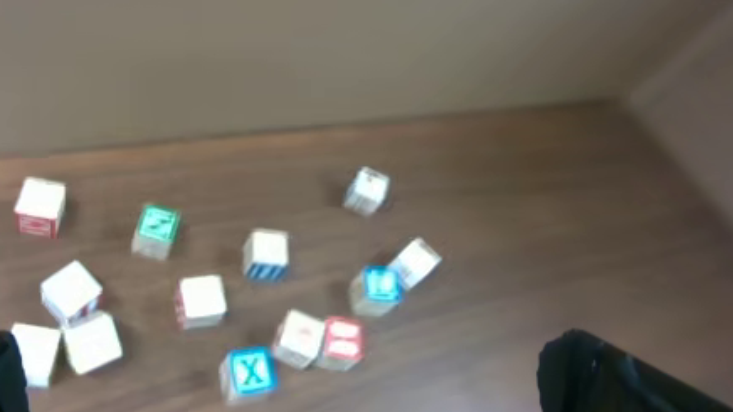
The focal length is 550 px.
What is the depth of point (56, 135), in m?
0.48
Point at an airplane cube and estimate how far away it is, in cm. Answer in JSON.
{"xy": [42, 197], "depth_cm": 42.9}
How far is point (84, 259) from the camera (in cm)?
44.0
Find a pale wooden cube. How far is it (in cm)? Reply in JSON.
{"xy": [91, 335], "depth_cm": 37.4}
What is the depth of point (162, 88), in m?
0.49
